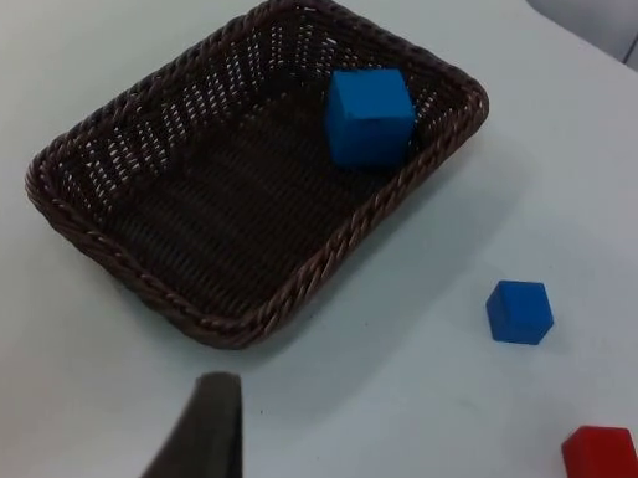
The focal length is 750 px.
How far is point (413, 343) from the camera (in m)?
0.485
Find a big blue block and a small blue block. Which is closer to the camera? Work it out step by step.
Big blue block: at (369, 111), depth ≈ 52.2 cm
Small blue block: at (518, 304), depth ≈ 47.3 cm
Comparison: 47.3 < 52.2
Closer to the camera: small blue block
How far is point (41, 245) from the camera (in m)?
0.519
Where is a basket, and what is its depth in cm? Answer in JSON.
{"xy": [200, 186], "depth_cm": 54.5}
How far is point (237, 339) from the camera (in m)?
0.406
